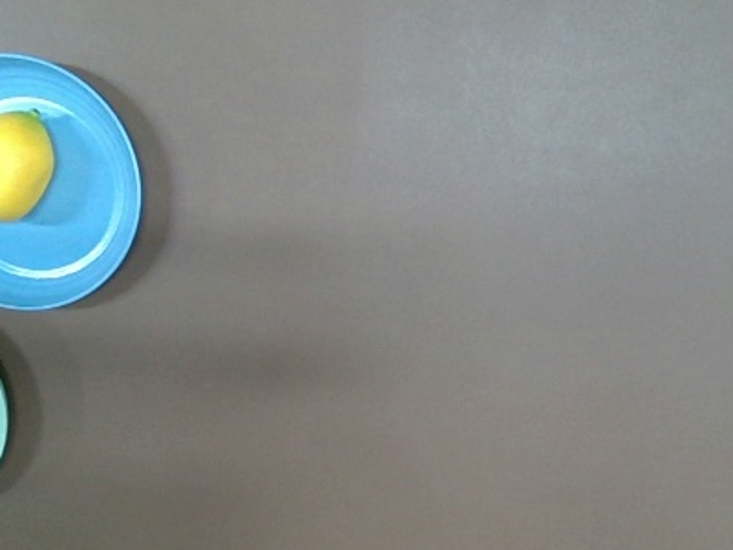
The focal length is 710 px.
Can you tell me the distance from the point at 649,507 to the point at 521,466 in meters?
0.119

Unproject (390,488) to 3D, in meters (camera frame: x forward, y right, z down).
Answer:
(0.613, 0.021, 0.188)

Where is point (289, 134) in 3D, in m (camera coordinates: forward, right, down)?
(0.574, -0.061, -0.112)

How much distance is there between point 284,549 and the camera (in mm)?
629

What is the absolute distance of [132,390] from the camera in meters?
0.617

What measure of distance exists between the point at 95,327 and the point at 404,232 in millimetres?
276

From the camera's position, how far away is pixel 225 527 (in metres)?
0.630

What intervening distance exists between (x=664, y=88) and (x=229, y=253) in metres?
0.370

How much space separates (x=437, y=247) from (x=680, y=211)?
197 mm

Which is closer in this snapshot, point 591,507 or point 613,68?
point 613,68

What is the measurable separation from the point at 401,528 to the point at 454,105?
366 mm

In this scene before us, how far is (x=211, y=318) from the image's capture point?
60.2 cm

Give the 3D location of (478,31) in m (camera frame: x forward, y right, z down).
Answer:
(0.551, 0.086, -0.187)

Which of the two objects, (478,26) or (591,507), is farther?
(591,507)

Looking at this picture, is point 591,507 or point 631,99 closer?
point 631,99

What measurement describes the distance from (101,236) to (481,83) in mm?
330

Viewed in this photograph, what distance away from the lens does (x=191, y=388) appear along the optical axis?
0.613 meters

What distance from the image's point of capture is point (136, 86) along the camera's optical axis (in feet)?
1.895

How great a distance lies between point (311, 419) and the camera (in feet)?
1.997

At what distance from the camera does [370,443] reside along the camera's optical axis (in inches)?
23.94

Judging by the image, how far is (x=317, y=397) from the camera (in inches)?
23.84
